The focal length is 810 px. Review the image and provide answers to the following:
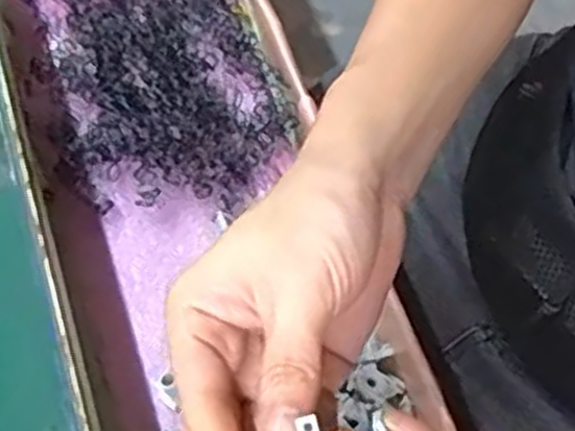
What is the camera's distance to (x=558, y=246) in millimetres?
427

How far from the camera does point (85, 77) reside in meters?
0.540

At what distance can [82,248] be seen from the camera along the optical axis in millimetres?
495

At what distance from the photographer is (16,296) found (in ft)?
1.264

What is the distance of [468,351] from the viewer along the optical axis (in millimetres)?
497

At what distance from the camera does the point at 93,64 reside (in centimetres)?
54.4

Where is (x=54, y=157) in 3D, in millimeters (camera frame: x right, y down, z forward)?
(-144, -35, 519)

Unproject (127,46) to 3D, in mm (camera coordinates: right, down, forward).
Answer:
(-103, -110, 548)

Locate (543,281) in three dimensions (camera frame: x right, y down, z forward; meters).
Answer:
(0.142, 0.037, 0.435)

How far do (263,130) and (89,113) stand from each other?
0.380 ft

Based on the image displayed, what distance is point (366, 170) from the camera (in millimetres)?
318

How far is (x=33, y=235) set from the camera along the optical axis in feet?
1.316

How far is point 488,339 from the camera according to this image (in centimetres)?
49.6

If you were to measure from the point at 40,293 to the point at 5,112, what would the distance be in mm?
108

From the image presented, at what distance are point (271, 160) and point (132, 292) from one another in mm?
117
